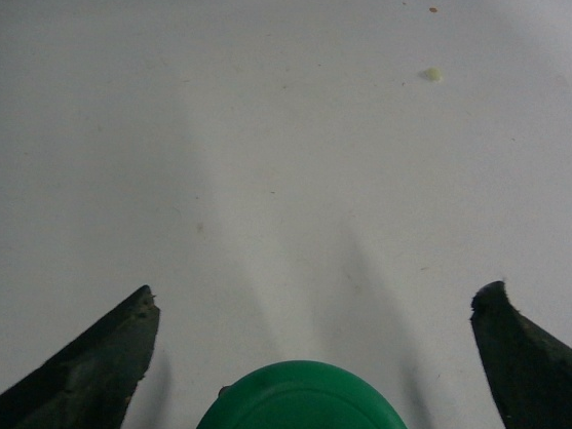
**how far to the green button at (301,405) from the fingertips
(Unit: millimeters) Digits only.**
30

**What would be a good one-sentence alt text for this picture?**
A rounded green object sits between dark gripper fingers at the bottom of the view, with a pale, speckled surface stretching out beyond.

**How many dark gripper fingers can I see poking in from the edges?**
There are two dark gripper fingers in view.

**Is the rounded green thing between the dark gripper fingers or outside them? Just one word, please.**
Between

